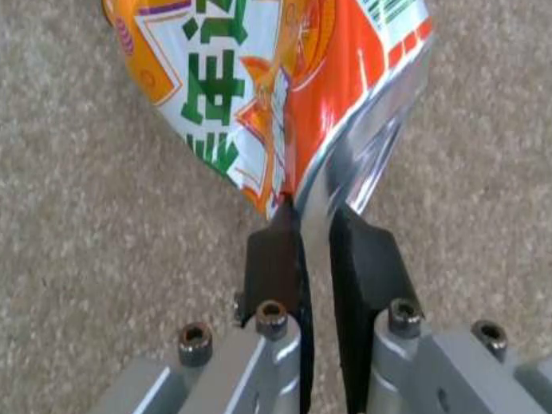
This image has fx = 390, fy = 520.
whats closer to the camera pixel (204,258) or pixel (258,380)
pixel (258,380)
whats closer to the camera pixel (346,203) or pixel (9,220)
pixel (346,203)
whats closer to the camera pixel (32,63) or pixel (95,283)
pixel (95,283)
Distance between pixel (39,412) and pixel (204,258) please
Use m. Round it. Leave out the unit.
0.08
